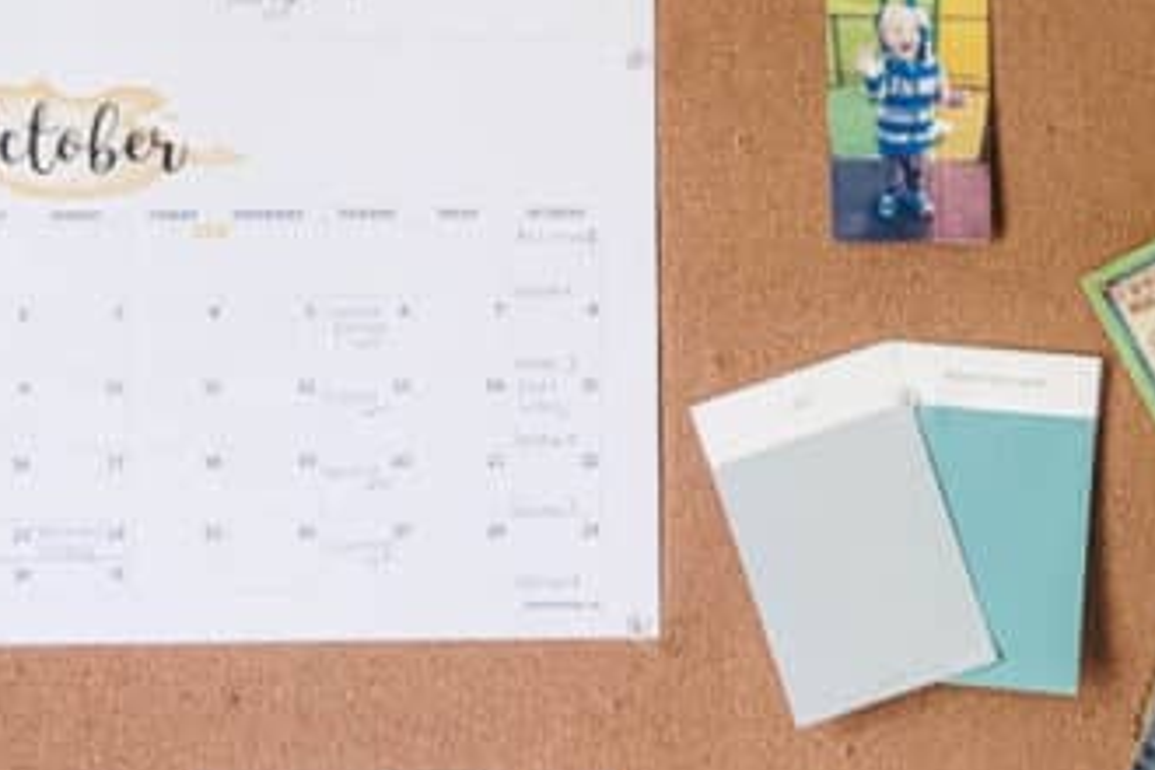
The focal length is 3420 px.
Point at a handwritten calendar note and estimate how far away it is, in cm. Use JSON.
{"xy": [260, 57], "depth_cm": 122.0}
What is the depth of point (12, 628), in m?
1.223
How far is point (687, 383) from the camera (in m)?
1.218
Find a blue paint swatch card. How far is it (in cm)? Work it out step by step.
Position in the image: (1016, 495)
Opposite edges: (992, 348), (1044, 691)
Span in the image = √((1044 - 992)² + (691 - 348)²) = 347 px
Real span ≈ 12.3 cm
Depth = focal length × real span / span in the image = 3420 × 12.3 / 347 = 121.2 cm
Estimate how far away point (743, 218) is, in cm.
121.8
